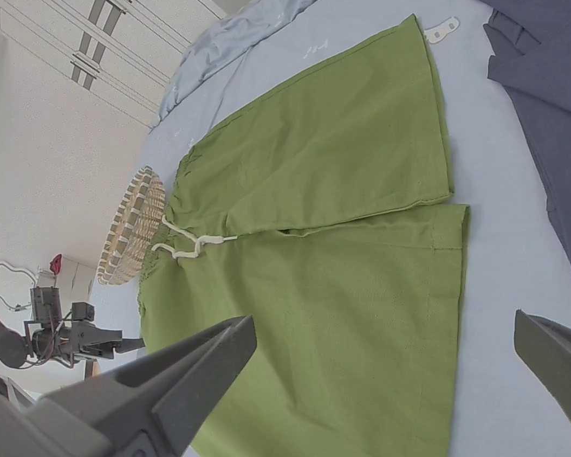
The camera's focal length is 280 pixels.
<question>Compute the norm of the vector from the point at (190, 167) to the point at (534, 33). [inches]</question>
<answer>22.2 inches</answer>
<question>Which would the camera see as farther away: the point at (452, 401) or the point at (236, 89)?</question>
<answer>the point at (236, 89)</answer>
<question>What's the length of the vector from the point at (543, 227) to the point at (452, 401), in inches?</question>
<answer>4.7 inches</answer>
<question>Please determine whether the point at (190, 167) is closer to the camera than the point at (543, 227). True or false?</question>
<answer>false</answer>
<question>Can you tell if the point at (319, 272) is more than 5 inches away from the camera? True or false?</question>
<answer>true</answer>
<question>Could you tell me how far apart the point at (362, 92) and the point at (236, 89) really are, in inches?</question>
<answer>16.5 inches</answer>
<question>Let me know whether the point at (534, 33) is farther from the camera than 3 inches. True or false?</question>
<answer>true</answer>
